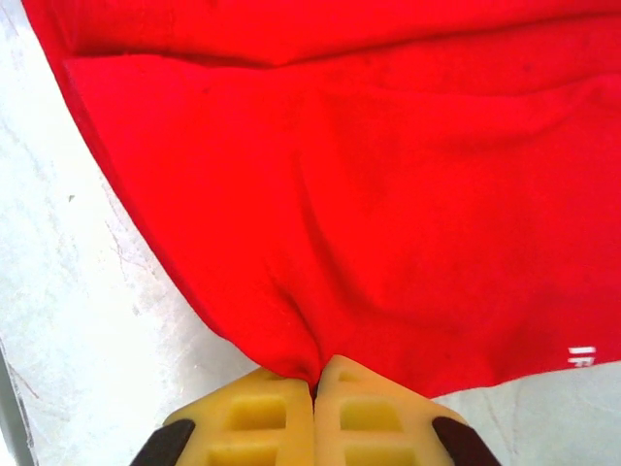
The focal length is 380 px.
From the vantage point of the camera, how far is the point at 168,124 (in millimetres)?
115

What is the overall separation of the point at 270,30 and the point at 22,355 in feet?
0.415

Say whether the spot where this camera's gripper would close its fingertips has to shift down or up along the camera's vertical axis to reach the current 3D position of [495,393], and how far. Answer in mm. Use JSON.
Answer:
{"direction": "down", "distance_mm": 26}

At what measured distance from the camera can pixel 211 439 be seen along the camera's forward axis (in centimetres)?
5.9

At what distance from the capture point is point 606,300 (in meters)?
0.143

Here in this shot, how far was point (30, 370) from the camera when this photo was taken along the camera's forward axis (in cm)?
11.6

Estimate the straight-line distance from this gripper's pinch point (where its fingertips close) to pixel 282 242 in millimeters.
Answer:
43

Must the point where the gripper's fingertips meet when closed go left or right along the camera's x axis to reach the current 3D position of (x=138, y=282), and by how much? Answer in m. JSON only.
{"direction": "left", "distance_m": 0.055}

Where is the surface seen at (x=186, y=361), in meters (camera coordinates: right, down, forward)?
(-0.039, 0.042, 0.124)

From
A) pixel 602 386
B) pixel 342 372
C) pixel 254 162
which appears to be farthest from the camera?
pixel 602 386

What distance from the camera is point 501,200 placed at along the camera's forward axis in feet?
0.456

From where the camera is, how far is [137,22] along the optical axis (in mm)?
112

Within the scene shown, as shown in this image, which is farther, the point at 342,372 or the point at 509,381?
the point at 509,381

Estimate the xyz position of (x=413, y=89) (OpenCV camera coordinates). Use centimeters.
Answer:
(3.8, -5.1, 13.3)

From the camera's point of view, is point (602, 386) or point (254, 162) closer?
point (254, 162)

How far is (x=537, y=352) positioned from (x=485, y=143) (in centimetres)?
8.0

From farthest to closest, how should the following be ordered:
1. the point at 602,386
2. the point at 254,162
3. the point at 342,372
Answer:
the point at 602,386 > the point at 254,162 > the point at 342,372

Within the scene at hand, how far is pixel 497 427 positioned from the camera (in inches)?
5.76

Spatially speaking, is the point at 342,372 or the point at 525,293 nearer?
the point at 342,372

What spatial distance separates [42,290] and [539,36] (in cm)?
19.1

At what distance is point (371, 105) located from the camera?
0.130 meters

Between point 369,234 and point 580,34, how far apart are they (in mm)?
110

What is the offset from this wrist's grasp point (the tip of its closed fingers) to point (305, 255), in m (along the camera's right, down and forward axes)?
(-0.002, -0.028, 0.029)

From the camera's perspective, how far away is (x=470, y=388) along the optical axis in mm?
143

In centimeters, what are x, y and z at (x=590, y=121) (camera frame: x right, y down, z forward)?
(10.7, -4.2, 14.2)

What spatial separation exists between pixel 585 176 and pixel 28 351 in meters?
0.201

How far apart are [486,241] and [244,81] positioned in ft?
0.332
